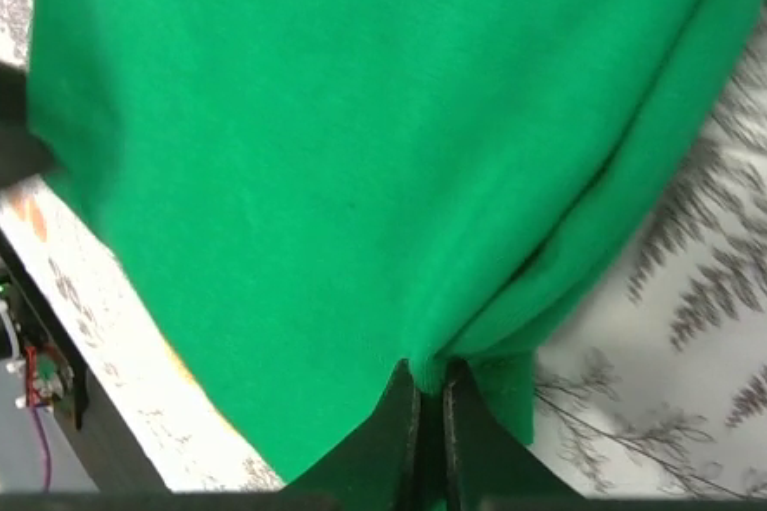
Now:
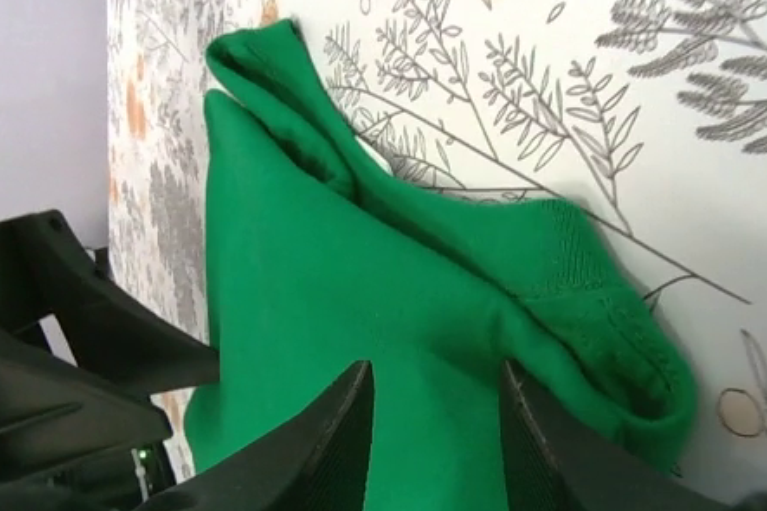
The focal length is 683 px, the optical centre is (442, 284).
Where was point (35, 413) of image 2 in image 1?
out of view
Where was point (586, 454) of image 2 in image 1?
on the gripper
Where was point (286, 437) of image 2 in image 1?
on the gripper
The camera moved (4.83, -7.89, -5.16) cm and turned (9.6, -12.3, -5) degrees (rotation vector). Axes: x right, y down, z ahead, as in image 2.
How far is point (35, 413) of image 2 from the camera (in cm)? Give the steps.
Match in image 1: out of view, so can't triangulate
Depth by eye: about 26.7 cm
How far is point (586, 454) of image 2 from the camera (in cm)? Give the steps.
Match in image 1: it moves with the camera, so can't triangulate
Depth by eye: about 9.1 cm
